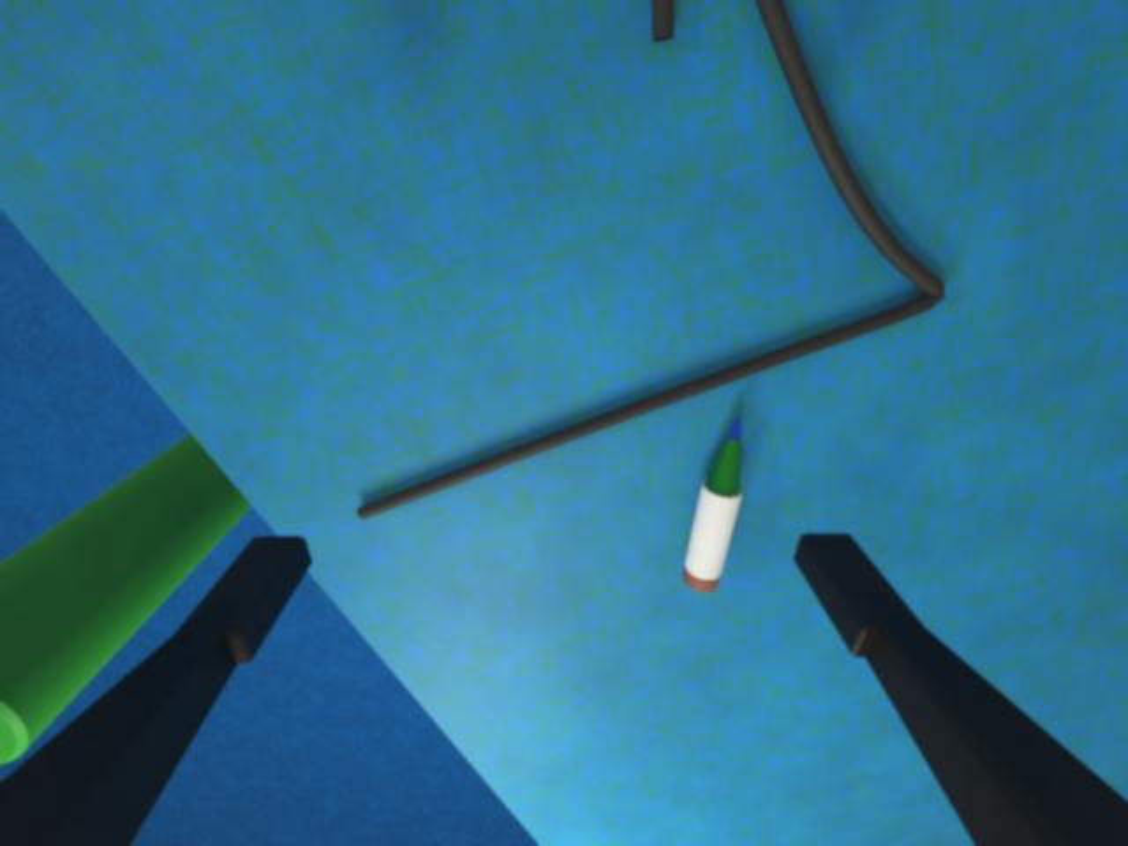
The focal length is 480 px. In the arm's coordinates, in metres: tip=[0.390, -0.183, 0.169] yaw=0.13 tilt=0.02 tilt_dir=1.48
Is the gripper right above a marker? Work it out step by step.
Marker: at (714, 517)
Spot straight below the gripper: (553, 381)
Gap right in the image ≈ 0.069 m
Gap up in the image ≈ -0.056 m
Image right, in the arm's axes = (cos(yaw), sin(yaw)) = (cos(0.13), sin(0.13)) = (0.992, 0.130)
Image up, in the arm's axes = (-sin(yaw), cos(yaw)) = (-0.130, 0.992)
Move = gap right · image right + gap up · image up = 0.069 · (0.992, 0.130) + (-0.056) · (-0.130, 0.992) = (0.076, -0.047) m
New position = tip + move = (0.390, -0.183) + (0.076, -0.047) = (0.466, -0.230) m
Distance to move = √(0.076² + (-0.047)²) = 0.089 m
Lined up (within 0.02 m)? 0.089 ≥ 0.02, so no
